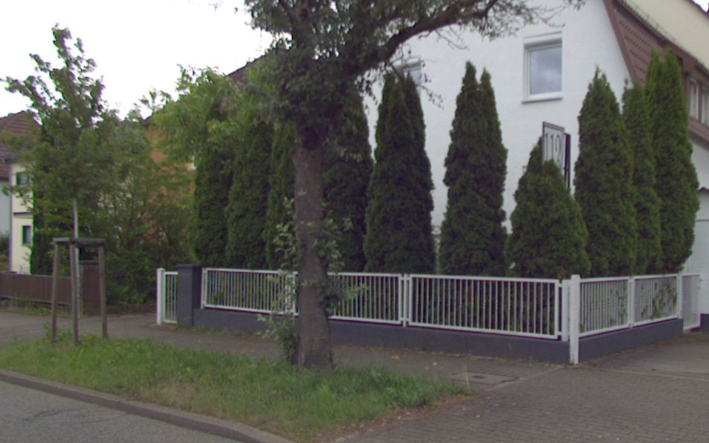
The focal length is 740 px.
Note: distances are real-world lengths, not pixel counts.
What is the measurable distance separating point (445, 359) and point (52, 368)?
5.45m

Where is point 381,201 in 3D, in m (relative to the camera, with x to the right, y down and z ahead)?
(0.43, -0.30, 11.51)

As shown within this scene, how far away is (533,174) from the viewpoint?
978 cm

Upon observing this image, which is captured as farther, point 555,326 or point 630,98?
point 630,98

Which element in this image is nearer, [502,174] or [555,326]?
[555,326]

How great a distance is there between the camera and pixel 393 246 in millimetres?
11357

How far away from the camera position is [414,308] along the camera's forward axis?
36.9ft

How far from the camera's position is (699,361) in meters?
9.89

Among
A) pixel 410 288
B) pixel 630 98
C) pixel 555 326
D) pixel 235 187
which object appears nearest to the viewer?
pixel 555 326

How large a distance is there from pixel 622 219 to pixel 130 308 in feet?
42.7

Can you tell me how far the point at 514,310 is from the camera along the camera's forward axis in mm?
9969

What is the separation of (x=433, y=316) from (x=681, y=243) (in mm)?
4422

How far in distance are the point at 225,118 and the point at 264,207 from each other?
7.57 feet

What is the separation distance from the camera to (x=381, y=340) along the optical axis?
11.3 m

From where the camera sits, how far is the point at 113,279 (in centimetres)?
2020

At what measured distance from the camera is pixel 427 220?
38.5ft

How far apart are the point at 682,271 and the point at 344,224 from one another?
743 centimetres

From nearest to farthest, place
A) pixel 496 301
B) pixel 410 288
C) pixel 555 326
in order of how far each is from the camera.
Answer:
pixel 555 326 < pixel 496 301 < pixel 410 288

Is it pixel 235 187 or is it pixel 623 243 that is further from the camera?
pixel 235 187

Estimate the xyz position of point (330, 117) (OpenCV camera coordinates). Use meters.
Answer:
(-0.26, -1.12, 8.25)

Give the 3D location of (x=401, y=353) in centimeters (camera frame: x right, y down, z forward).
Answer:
(69, 187, 1064)

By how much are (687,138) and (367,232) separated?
5.61 meters

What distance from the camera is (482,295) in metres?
10.4
